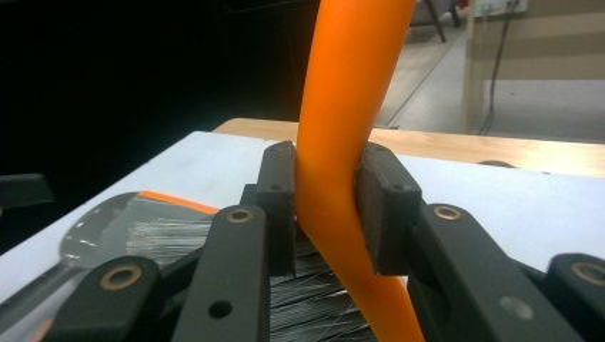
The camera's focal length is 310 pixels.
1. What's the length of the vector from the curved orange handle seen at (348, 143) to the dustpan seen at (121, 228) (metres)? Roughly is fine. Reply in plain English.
A straight line from the curved orange handle seen at (348, 143) to the dustpan seen at (121, 228) would be 0.43 metres long.
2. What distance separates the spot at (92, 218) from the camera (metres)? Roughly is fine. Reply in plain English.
The z-distance from the camera to the spot at (92, 218) is 0.42 metres.
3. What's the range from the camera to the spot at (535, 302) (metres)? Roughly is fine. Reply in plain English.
Along the camera's viewing axis, the spot at (535, 302) is 0.05 metres out.
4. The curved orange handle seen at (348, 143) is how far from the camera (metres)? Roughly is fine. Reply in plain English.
The distance between the lens and the curved orange handle seen at (348, 143) is 0.09 metres.
